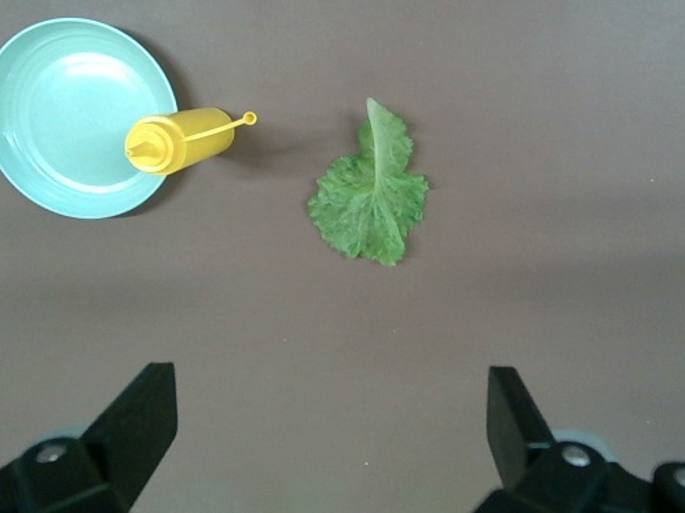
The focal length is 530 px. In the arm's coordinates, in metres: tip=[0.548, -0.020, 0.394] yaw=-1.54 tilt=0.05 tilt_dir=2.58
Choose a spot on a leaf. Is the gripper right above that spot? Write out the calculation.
Leaf: pixel (366, 204)
Spot straight below the gripper: (369, 183)
Error right in the image: about -0.004 m
Error up in the image: about -0.022 m
Image right, in the arm's axes = (cos(yaw), sin(yaw)) = (cos(-1.54), sin(-1.54)) = (0.031, -1.000)
Image up, in the arm's axes = (-sin(yaw), cos(yaw)) = (1.000, 0.031)
Move = error right * image right + error up * image up = -0.004 * (0.031, -1.000) + (-0.022) * (1.000, 0.031) = (-0.022, 0.003) m
New position = tip + move = (0.548, -0.020) + (-0.022, 0.003) = (0.526, -0.017) m
Length of the move = sqrt((-0.022)^2 + 0.003^2) = 0.022 m
Lined up (within 0.02 m)? 0.022 >= 0.02, so no
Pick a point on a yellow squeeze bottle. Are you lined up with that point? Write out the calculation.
Yellow squeeze bottle: pixel (165, 142)
Spot straight below the gripper: (369, 183)
Error right in the image: about -0.149 m
Error up in the image: about 0.055 m
Image right, in the arm's axes = (cos(yaw), sin(yaw)) = (cos(-1.54), sin(-1.54)) = (0.031, -1.000)
Image up, in the arm's axes = (-sin(yaw), cos(yaw)) = (1.000, 0.031)
Move = error right * image right + error up * image up = -0.149 * (0.031, -1.000) + 0.055 * (1.000, 0.031) = (0.050, 0.151) m
New position = tip + move = (0.548, -0.020) + (0.050, 0.151) = (0.598, 0.131) m
Length of the move = sqrt(0.050^2 + 0.151^2) = 0.159 m
Lined up (within 0.02 m)? 0.159 >= 0.02, so no
